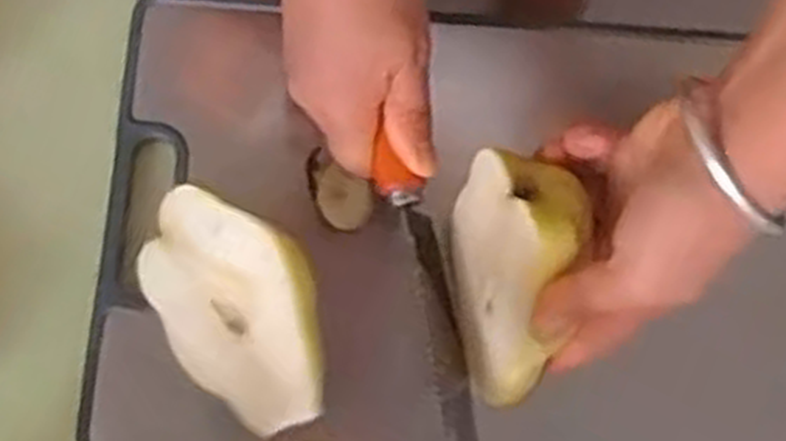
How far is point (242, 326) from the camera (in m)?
0.479
